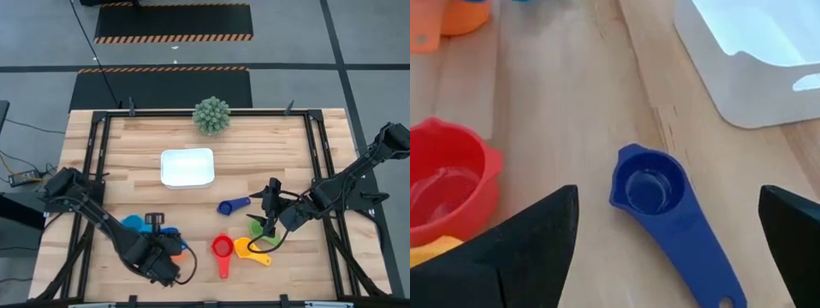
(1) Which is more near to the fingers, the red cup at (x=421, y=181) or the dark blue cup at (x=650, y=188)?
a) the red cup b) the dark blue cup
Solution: b) the dark blue cup
